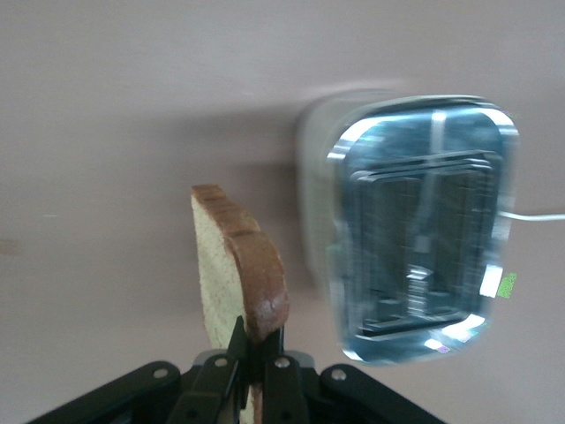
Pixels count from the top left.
> What is the direct line distance between the chrome-topped boxy toaster @ [423, 238] and point [367, 381] (inches)? Number only.
8.3
> What's the depth to the chrome-topped boxy toaster @ [423, 238] (inches)? Number only.
11.6
> Between point [394, 350] and point [159, 193], which is nearer the lens?
point [394, 350]
> How far into the scene is point [367, 381], counting from the camera (inches)? Number only.
4.2
> is point [322, 155] behind point [22, 287] depth-wise
Write 1 for yes and 0 for no.
0
> is point [275, 273] closer than 9.4 in to the camera
Write 1 for yes and 0 for no.
1
